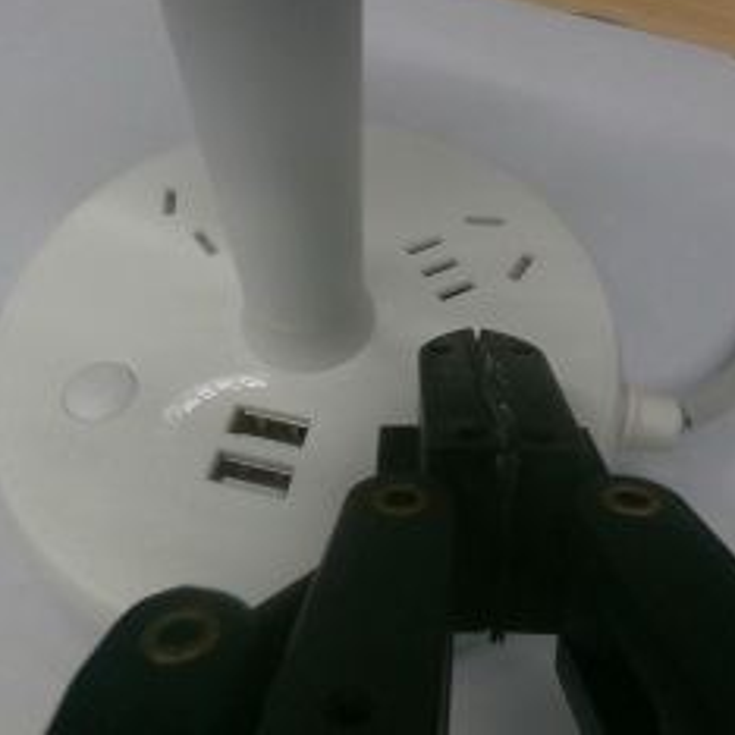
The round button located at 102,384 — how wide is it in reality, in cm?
Probably around 1.1 cm.
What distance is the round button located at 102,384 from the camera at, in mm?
It's roughly 119 mm from the lens.
